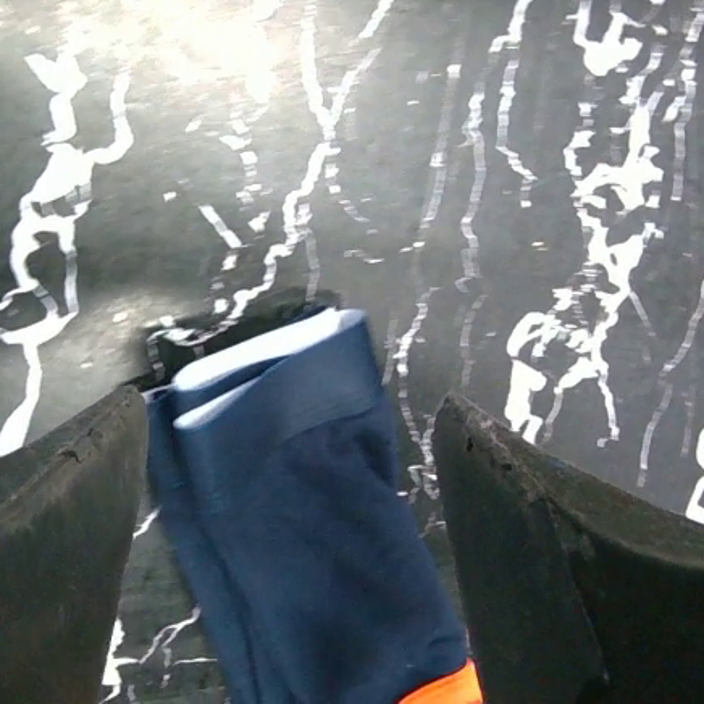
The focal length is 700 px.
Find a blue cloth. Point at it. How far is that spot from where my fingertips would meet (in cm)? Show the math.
Where the fingertips would meet: pixel (287, 406), depth ≈ 14.9 cm
Blue cloth: pixel (333, 627), depth ≈ 26.2 cm
Forward = object depth - fingertip depth = 26.2 - 14.9 = 11.3 cm
Right of the fingertips ≈ 1.5 cm
Down from the fingertips ≈ 9.7 cm
Distance = √(forward² + right² + down²) = √(11.3² + 1.5² + 9.7²) = 15.0 cm
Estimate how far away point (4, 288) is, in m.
0.197
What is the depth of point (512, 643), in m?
0.095
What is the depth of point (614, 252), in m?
0.288
